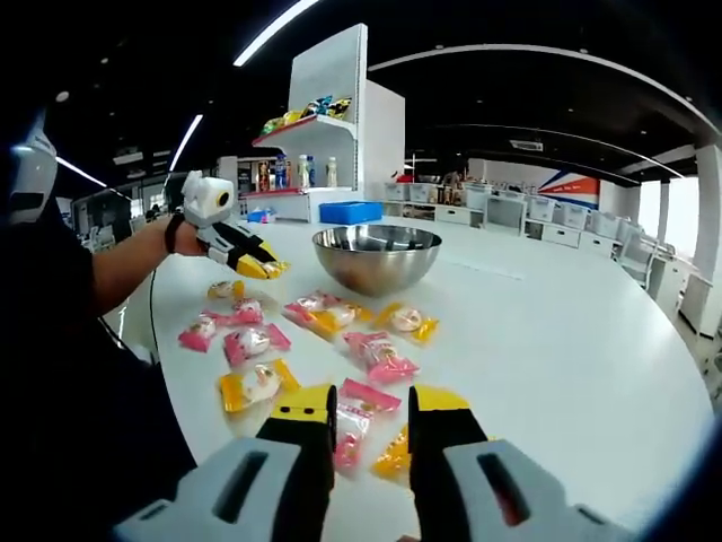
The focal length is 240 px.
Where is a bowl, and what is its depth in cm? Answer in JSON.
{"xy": [377, 256], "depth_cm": 28.2}
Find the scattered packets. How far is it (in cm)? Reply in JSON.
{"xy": [378, 352], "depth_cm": 21.7}
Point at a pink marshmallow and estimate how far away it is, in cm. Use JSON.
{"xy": [359, 414], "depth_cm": 14.8}
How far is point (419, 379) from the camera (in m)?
0.202
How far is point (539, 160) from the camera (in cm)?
511.8
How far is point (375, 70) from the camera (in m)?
2.570
